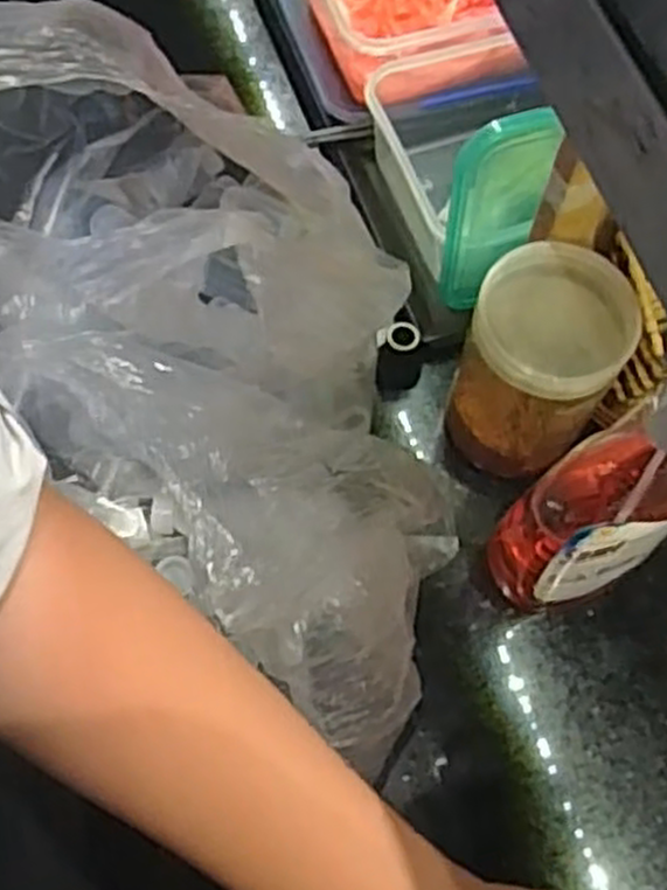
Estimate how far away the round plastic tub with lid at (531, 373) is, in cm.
58.3
